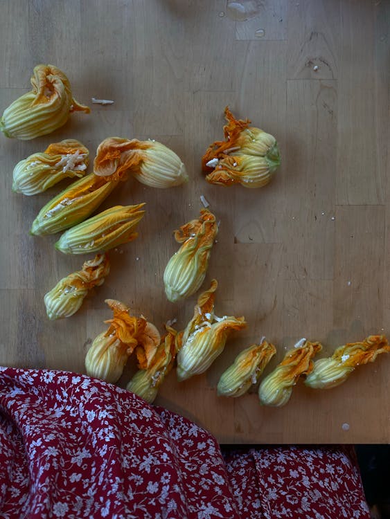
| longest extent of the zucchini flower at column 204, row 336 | 0.095 m |
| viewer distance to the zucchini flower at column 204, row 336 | 0.666 m |
